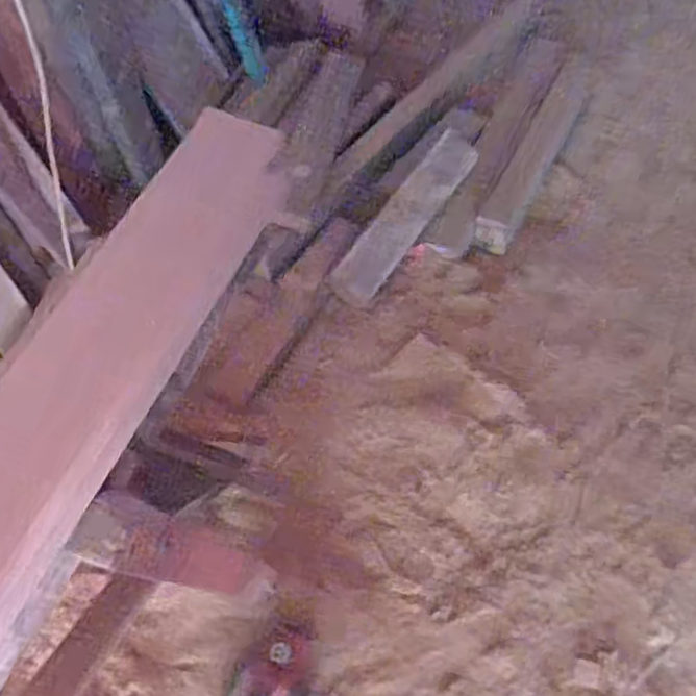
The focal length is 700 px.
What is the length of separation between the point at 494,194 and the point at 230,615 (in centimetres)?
102.7

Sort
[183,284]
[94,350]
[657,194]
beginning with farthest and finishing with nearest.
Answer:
[657,194]
[183,284]
[94,350]

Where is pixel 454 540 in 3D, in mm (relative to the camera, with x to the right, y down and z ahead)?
(203, 366, 1336)

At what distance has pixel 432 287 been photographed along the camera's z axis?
1.568m

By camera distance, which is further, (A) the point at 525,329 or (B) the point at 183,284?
(A) the point at 525,329

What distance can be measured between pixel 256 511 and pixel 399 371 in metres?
0.415

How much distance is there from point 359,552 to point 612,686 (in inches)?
19.36

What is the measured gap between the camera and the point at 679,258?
1.676 meters

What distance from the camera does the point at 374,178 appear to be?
1592 millimetres

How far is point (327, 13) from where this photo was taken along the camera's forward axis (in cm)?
178.4

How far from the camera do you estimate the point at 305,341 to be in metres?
1.499

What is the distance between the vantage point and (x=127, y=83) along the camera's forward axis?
153.3cm

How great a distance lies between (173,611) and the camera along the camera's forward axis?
125.0cm

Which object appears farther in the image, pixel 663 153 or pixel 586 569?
pixel 663 153

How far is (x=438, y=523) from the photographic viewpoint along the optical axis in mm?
1352

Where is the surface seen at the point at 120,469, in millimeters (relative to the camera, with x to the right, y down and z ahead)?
(-411, 219, 1265)

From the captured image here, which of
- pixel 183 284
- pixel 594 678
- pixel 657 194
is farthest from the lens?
pixel 657 194

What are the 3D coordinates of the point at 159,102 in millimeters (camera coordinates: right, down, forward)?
(-437, -570, 1630)

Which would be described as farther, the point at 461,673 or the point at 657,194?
the point at 657,194

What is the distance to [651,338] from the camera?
1544 millimetres

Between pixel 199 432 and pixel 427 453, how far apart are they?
0.452 meters

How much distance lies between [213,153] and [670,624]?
45.11 inches

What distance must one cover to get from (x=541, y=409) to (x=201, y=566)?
0.728 meters
